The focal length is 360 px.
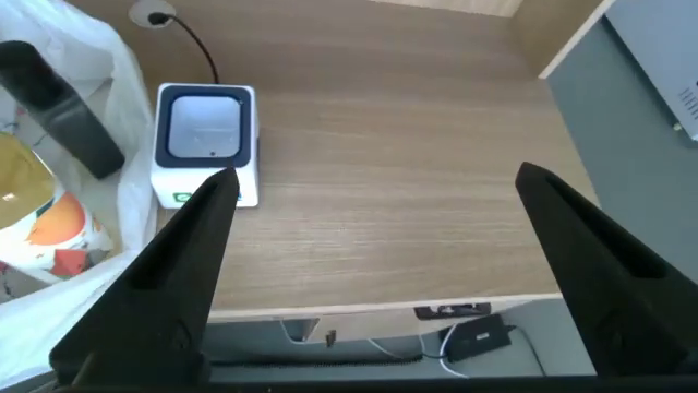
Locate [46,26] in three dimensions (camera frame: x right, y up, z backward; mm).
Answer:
(-311, 175, -366)

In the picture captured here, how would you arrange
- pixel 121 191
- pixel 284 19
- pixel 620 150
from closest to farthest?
pixel 121 191, pixel 284 19, pixel 620 150

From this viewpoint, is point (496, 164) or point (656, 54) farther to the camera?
point (656, 54)

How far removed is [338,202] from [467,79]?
0.295 m

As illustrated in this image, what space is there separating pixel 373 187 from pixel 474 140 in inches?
6.72

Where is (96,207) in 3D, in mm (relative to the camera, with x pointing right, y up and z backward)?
(-244, -14, -344)

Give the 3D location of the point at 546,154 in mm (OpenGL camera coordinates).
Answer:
(286, 56, -496)

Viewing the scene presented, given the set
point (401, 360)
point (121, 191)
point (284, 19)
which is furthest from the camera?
point (401, 360)

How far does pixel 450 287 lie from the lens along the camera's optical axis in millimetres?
379

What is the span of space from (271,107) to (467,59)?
32.0 centimetres

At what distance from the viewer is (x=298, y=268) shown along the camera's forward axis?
14.12 inches

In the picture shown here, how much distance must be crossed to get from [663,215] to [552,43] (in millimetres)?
1225

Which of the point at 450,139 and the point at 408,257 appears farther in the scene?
the point at 450,139

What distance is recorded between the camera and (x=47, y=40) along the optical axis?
1.230 feet

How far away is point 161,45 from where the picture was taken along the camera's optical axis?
17.98 inches

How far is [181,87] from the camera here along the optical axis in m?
0.337

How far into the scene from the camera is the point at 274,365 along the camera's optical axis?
3.110 feet

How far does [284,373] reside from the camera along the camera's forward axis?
0.950 m

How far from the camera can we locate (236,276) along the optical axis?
0.346 m

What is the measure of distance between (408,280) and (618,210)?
1.299m

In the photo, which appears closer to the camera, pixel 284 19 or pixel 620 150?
pixel 284 19

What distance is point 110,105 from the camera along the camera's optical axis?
0.376 metres

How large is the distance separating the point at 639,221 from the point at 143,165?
1582 millimetres
